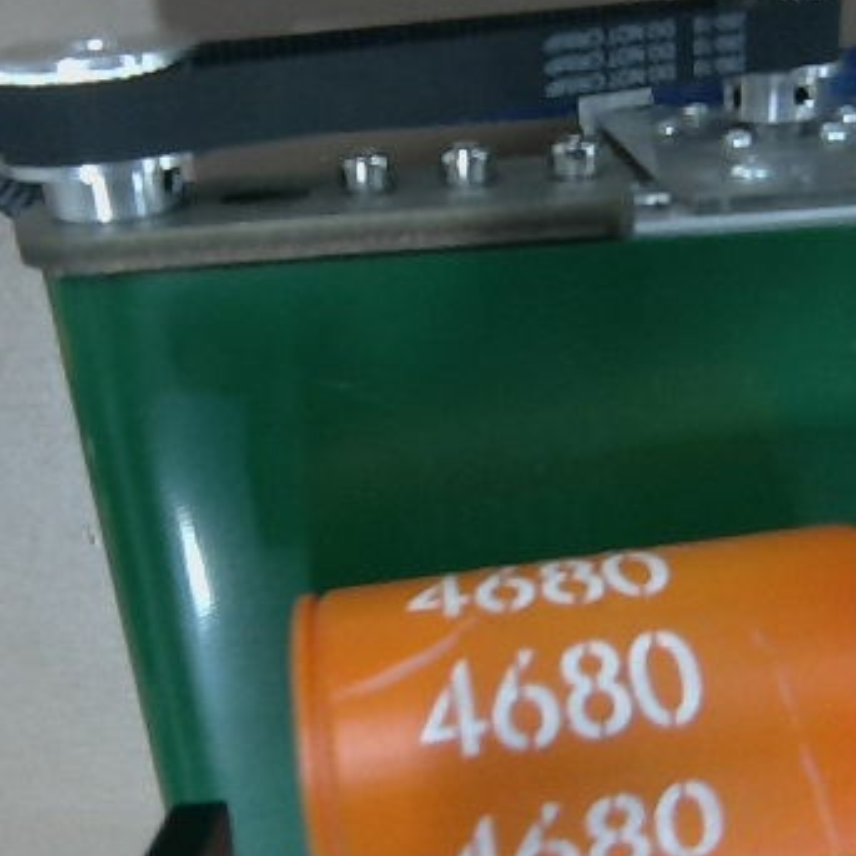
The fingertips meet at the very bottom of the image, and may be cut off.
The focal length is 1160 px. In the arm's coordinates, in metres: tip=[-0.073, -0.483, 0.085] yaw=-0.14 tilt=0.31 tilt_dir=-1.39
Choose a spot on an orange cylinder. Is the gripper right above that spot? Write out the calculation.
Orange cylinder: pixel (625, 722)
Going straight down, the gripper lands at: (575, 823)
Gap right in the picture ~ 0.005 m
Gap up in the picture ~ 0.021 m
Picture right, in the arm's axes = (cos(yaw), sin(yaw)) = (cos(-0.14), sin(-0.14)) = (0.990, -0.140)
Picture up, in the arm's axes = (-sin(yaw), cos(yaw)) = (0.140, 0.990)
Move = gap right * picture right + gap up * picture up = 0.005 * (0.990, -0.140) + 0.021 * (0.140, 0.990) = (0.008, 0.020) m
Goal = tip + move = (-0.073, -0.483) + (0.008, 0.020) = (-0.065, -0.463) m
Length of the move = sqrt(0.008**2 + 0.020**2) = 0.022 m
Lined up (within 0.02 m)? 0.022 >= 0.02, so no
